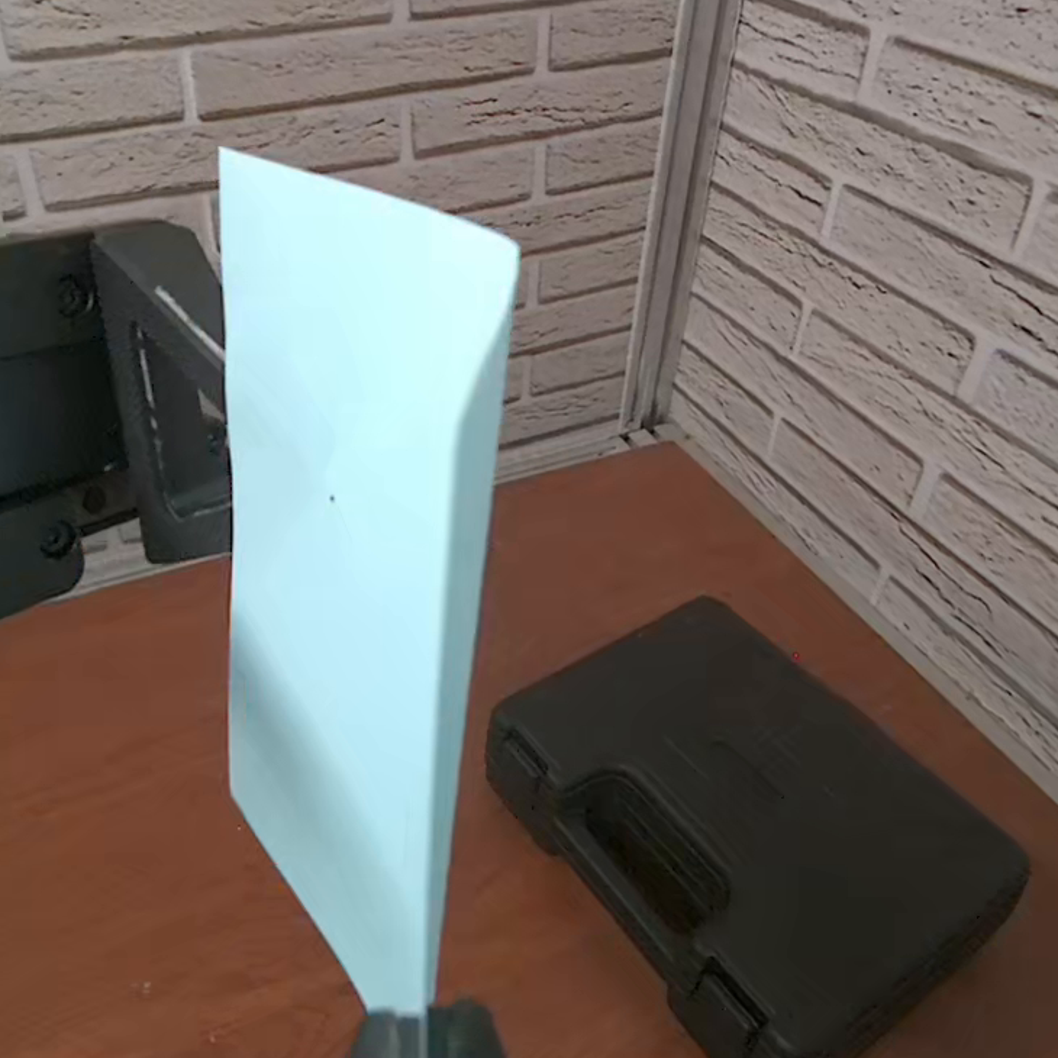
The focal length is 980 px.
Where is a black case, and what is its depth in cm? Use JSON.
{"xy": [780, 851], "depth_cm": 49.5}
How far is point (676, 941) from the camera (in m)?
0.473
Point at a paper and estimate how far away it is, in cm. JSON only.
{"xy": [364, 284], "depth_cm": 9.4}
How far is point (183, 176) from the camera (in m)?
0.689
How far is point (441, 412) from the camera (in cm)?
8.4
